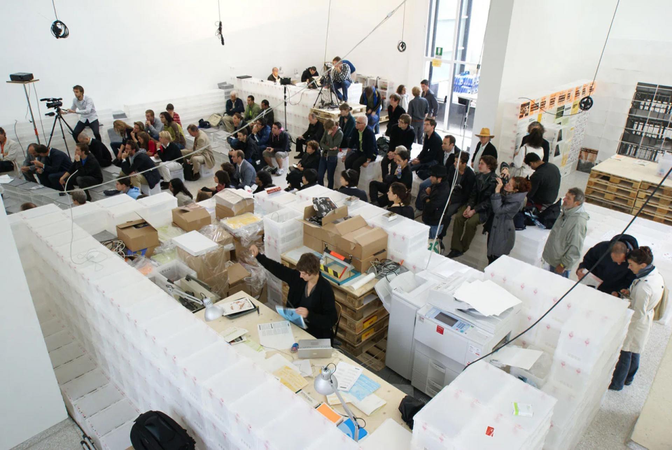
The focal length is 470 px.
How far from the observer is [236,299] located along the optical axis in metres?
4.02

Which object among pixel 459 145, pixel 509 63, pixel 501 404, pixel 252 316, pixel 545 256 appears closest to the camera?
pixel 501 404

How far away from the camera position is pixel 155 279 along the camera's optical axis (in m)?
4.11

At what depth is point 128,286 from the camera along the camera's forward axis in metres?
3.39

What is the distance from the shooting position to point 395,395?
124 inches

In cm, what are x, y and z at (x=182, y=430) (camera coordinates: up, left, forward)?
(-121, 91, 278)

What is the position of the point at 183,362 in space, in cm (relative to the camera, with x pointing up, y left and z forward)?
(-80, 88, 273)

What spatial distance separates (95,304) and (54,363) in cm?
101

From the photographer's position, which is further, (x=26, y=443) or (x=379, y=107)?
(x=379, y=107)

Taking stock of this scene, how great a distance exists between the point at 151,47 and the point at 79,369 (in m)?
8.21

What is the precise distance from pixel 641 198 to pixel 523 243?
9.04 feet

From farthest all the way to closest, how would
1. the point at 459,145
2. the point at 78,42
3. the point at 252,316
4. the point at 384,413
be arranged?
the point at 459,145 → the point at 78,42 → the point at 252,316 → the point at 384,413

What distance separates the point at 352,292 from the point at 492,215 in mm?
2275

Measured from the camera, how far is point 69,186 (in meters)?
7.34

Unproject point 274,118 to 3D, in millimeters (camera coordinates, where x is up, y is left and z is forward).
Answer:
(2347, 1345, 10383)

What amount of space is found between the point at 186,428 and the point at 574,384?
2.47 metres

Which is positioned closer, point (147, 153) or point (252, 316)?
point (252, 316)

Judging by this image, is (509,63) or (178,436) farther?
(509,63)

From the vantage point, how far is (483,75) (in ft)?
23.7

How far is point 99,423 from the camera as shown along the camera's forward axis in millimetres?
3457

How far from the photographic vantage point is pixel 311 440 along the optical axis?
2.33 meters

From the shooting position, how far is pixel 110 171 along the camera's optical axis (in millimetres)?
7840

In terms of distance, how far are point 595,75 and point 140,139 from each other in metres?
8.00
